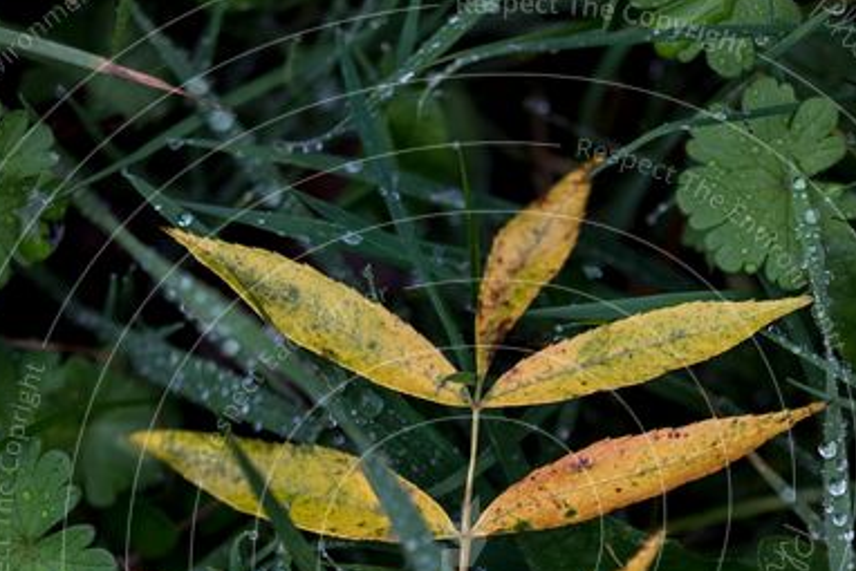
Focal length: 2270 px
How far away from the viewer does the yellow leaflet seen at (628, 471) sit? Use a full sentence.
The camera is separated from the yellow leaflet seen at (628, 471) by 30.2 cm.
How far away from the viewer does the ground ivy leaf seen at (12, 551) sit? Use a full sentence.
The camera is separated from the ground ivy leaf seen at (12, 551) by 31.1 cm.
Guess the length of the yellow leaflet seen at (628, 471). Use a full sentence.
In the real world, the longest dimension of the yellow leaflet seen at (628, 471) is about 4.9 cm.
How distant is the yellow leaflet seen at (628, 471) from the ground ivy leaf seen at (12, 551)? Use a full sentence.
The vector from the ground ivy leaf seen at (12, 551) to the yellow leaflet seen at (628, 471) has a length of 8.5 cm.
